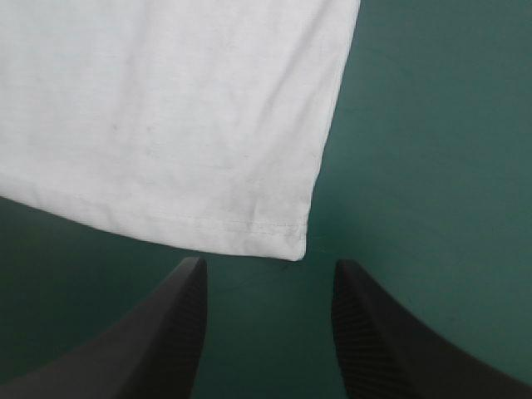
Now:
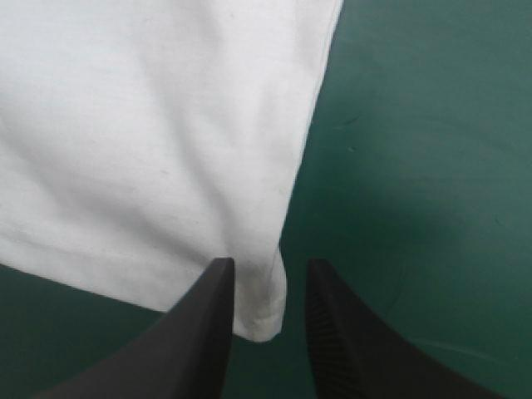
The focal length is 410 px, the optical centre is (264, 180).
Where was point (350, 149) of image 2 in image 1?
[325, 249]
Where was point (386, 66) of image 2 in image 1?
[345, 205]
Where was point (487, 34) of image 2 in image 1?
[398, 192]
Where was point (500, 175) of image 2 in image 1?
[409, 269]
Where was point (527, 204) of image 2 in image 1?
[425, 287]
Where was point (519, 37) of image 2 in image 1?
[415, 195]
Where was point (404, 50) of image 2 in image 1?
[354, 197]
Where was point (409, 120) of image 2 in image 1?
[358, 235]
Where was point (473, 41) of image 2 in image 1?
[391, 195]
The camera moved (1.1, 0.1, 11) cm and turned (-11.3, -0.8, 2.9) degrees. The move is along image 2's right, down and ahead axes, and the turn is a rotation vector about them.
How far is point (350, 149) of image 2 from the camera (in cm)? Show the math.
Same point in image 1: (325, 249)
Lens distortion: small
Corrected for the turn = (325, 249) rotated by (11.3, 0.8, -2.9) degrees = (331, 164)
Disparity in x = 331 - 350 = -19 px
Pixels from centre = 331 - 264 = 67 px
Depth = (focal length · move right - pixels from centre · move ahead) / disparity = (410 · 1.1 - 67 · 11) / (-19) = (451 - 737) / (-19) = -286 / (-19) = 15.1 cm
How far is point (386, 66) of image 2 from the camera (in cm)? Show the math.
Same point in image 1: (345, 205)
Lens distortion: small
Corrected for the turn = (345, 205) rotated by (11.3, 0.8, -2.9) degrees = (351, 119)
Disparity in y = 119 - 66 = 53 px
Pixels from centre = 119 - 180 = -61 px
Depth = (focal length · move down - pixels from centre · move ahead) / disparity = (410 · 0.1 - (-61) · 11) / 53 = (41 - (-671)) / 53 = 712 / 53 = 13.4 cm
